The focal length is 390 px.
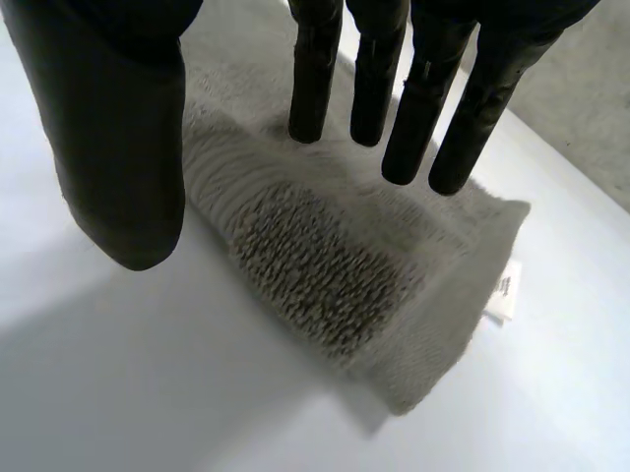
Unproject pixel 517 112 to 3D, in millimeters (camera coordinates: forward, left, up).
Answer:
(609, -326, 191)

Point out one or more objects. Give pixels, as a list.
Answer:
- small white label [500,290]

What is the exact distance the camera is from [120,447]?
178mm

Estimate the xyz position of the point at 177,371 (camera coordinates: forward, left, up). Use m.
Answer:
(0.203, 0.070, -0.073)

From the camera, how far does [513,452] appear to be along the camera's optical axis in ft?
0.816

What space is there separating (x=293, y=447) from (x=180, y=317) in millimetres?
94

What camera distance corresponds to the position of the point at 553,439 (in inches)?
10.51

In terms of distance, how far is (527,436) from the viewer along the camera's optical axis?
260 millimetres

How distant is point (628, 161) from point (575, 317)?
35.0 cm

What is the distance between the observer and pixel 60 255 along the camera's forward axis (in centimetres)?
21.1

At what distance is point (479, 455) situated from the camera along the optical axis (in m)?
0.238

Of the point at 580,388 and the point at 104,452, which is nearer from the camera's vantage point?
the point at 104,452

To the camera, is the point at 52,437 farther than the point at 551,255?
No

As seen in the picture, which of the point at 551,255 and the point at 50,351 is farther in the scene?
the point at 551,255

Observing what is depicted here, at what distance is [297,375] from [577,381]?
23.5 centimetres

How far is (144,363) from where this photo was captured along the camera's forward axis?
0.200 m

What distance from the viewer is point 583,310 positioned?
354 mm

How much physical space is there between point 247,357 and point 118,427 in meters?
0.070
